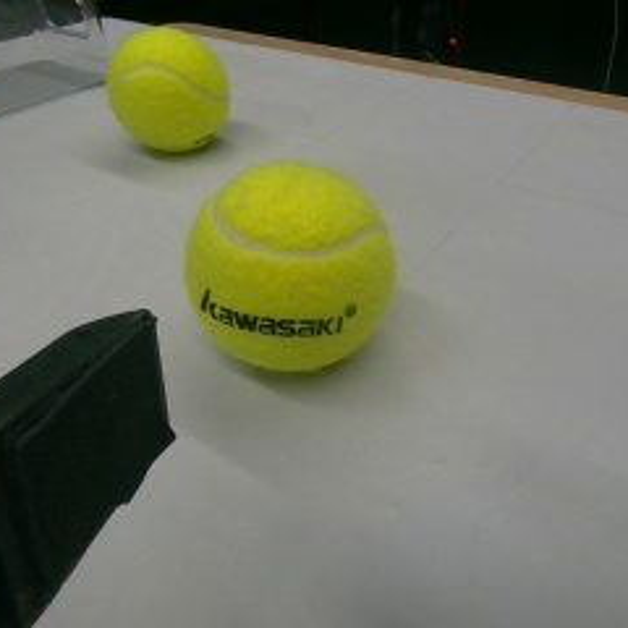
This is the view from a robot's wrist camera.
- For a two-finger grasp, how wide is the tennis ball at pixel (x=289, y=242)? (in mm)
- 61 millimeters.
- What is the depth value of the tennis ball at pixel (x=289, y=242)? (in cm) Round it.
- 16 centimeters.
